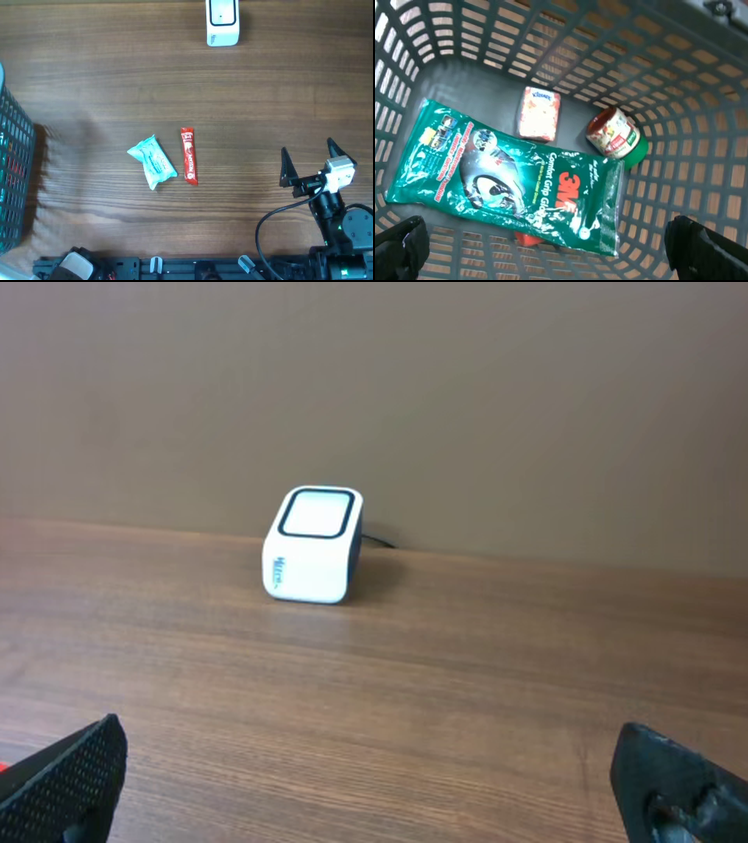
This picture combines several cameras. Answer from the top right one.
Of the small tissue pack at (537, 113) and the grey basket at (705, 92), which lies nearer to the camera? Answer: grey basket
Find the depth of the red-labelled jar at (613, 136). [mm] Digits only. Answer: 368
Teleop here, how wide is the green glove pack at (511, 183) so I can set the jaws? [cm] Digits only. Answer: 11.9
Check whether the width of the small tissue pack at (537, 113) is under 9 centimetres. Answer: Yes.
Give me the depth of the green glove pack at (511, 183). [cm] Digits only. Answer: 33.5
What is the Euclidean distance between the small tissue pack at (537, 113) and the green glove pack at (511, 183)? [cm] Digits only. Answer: 10.8
